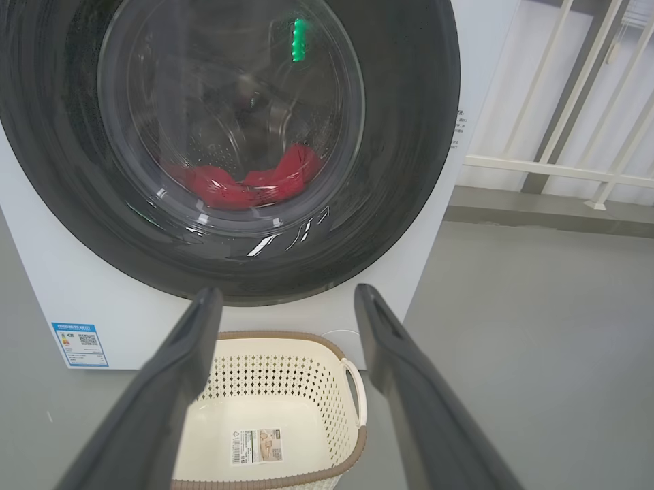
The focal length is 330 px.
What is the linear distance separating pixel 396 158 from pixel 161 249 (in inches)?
12.23

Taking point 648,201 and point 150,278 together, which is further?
point 648,201

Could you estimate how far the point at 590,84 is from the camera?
1398 millimetres

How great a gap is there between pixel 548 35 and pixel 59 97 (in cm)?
162.7

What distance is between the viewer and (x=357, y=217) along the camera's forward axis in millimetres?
420

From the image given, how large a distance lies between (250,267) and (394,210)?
0.20 metres

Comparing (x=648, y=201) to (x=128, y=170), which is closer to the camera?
(x=128, y=170)

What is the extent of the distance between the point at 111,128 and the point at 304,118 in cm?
24.1

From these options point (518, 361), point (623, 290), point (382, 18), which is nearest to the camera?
point (382, 18)

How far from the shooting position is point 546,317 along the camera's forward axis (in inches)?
37.71

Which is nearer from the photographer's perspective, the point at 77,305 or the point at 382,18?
the point at 382,18

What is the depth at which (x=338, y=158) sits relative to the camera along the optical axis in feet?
1.46

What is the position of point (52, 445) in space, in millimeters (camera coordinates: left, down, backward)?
(426, 313, -453)

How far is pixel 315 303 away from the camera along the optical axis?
54.1 cm

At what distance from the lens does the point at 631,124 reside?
1.49 metres

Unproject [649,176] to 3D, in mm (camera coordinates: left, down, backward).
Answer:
(-1481, -315, -1594)

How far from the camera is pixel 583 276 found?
1192 mm

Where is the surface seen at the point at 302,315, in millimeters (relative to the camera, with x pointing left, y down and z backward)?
(41, 119, -550)

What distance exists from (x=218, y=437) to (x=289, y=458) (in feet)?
0.40

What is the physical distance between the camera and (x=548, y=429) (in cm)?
64.0

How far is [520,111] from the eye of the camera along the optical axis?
4.675ft

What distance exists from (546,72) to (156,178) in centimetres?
157.2

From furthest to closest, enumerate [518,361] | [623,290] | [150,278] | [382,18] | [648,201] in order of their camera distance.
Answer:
[648,201] > [623,290] > [518,361] > [150,278] > [382,18]
